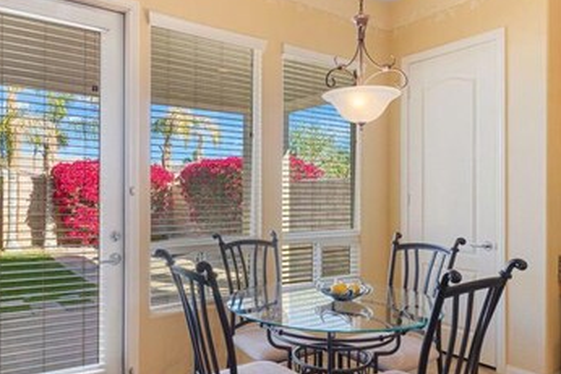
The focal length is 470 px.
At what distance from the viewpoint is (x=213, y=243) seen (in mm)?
3173

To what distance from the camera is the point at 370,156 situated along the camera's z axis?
13.5 feet

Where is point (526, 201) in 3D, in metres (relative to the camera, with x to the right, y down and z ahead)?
(1.69, 0.10, 3.29)

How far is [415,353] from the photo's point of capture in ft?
8.18

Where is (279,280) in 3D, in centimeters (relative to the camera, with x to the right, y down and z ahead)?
(-1, 66, 326)

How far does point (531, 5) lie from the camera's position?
3290 mm

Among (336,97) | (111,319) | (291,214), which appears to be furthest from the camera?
(291,214)

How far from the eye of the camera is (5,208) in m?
2.44

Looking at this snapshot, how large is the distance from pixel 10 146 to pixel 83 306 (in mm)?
998

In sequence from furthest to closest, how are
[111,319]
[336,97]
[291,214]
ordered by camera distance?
[291,214] → [111,319] → [336,97]

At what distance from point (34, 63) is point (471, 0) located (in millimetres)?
3119

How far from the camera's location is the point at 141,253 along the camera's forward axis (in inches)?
112

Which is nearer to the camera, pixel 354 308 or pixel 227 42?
pixel 354 308

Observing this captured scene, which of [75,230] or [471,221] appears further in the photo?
[471,221]

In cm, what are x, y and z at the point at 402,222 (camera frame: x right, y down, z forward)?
(106, 31, 411)

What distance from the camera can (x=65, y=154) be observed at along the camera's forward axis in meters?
2.62

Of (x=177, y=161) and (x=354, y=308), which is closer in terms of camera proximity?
(x=354, y=308)

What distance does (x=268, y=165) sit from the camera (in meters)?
3.43

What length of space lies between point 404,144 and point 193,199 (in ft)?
6.55

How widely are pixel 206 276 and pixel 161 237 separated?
4.21ft

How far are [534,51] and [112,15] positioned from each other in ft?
9.17

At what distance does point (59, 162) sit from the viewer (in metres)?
2.60

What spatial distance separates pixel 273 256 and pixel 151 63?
1590mm
